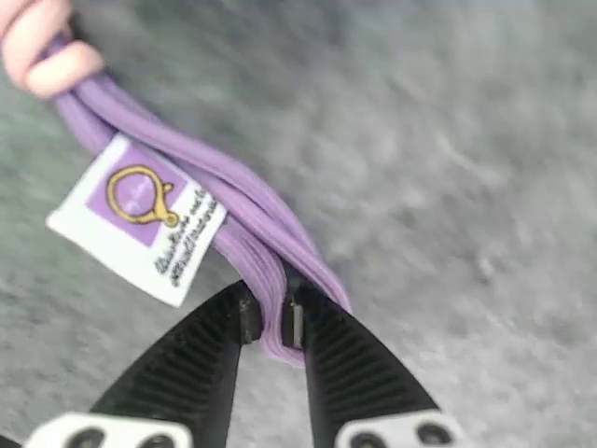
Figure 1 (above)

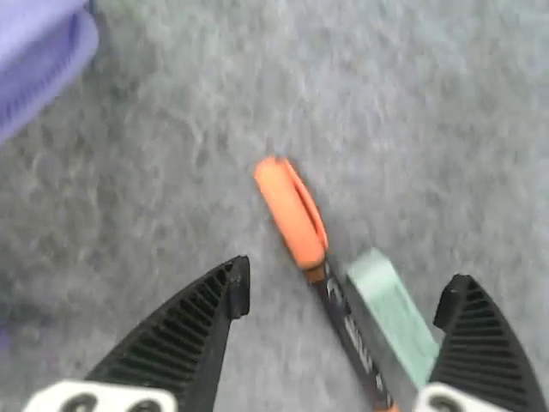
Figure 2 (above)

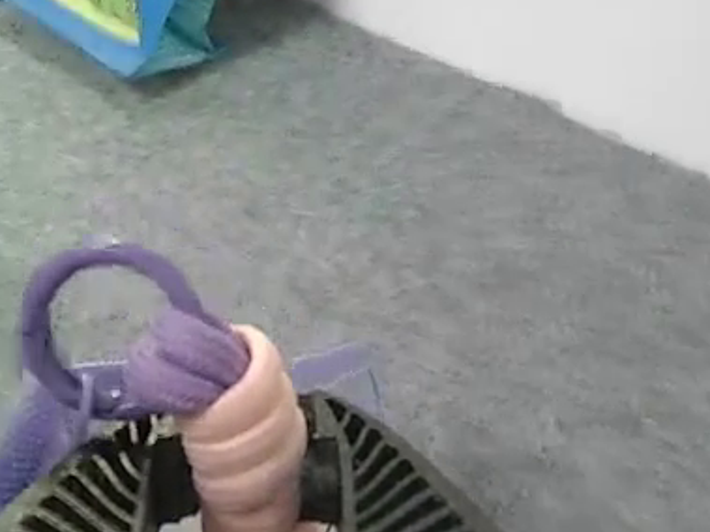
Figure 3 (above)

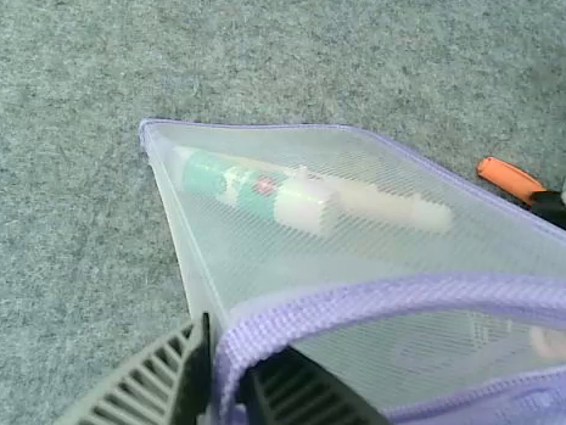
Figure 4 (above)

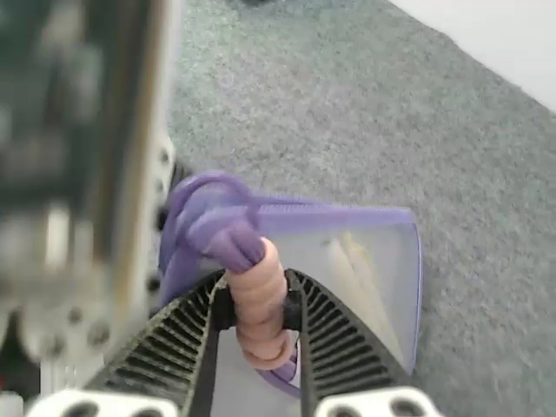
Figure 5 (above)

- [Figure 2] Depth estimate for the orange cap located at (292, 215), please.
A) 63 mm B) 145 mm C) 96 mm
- B) 145 mm
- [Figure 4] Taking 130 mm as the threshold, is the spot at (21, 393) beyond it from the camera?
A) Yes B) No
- A) Yes
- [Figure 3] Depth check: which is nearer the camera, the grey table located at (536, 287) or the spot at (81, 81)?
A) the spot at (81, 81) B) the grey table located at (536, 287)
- B) the grey table located at (536, 287)
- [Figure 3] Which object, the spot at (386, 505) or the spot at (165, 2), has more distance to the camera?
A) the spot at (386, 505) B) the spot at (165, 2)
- B) the spot at (165, 2)
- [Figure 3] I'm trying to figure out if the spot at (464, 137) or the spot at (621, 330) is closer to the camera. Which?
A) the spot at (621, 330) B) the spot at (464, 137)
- A) the spot at (621, 330)
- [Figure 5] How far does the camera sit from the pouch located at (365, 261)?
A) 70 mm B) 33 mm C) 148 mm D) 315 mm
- D) 315 mm
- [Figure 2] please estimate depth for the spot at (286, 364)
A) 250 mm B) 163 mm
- B) 163 mm
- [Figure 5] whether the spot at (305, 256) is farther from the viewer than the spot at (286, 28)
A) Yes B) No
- B) No
